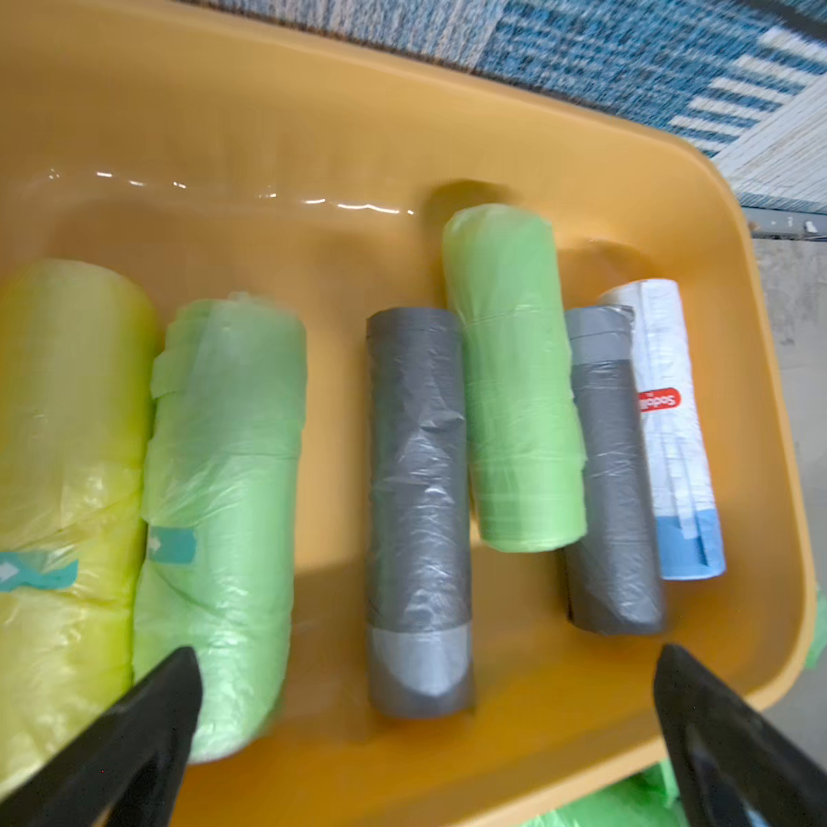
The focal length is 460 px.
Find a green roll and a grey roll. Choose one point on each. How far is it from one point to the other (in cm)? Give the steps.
Green roll: pixel (500, 257), depth: about 19.6 cm
Grey roll: pixel (417, 567), depth: about 16.4 cm
Offset across the image: about 11.7 cm
Depth offset = 19.6 - 16.4 = 3.2 cm
Straight-line distance = sqrt(offset across the image^2 + depth offset^2) = sqrt(11.7^2 + 3.2^2) = 12.1 cm
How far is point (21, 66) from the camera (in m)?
0.135
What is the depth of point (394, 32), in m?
0.190
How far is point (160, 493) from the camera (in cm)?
14.2
